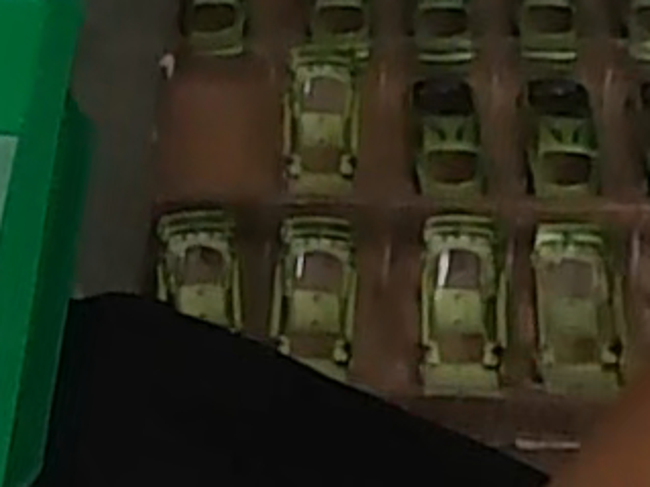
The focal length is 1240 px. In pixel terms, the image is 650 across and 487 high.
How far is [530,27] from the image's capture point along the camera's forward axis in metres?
0.931

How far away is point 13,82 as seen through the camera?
0.497 meters

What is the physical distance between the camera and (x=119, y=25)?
1404 mm

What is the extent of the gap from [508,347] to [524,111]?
0.599 ft

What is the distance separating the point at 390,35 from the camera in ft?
3.100

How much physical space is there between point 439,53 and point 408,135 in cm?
8.4

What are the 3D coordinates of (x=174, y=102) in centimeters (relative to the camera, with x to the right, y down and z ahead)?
(-11.0, -10.3, 90.0)

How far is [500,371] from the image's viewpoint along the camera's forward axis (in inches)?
30.75

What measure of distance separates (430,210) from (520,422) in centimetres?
15.4

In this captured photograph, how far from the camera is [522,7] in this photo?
95.4 centimetres

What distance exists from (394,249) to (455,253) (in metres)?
0.040

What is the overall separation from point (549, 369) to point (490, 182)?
17.4 centimetres

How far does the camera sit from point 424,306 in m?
0.813

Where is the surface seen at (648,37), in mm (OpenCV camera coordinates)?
(234, -149, 926)

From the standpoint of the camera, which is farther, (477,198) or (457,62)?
(457,62)

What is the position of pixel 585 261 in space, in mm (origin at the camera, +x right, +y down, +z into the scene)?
(171, 12, 833)

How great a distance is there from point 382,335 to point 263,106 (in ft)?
0.637

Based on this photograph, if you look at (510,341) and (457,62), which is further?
(457,62)

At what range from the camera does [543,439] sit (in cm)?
75.9

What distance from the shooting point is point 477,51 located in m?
0.936

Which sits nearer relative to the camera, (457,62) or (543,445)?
(543,445)
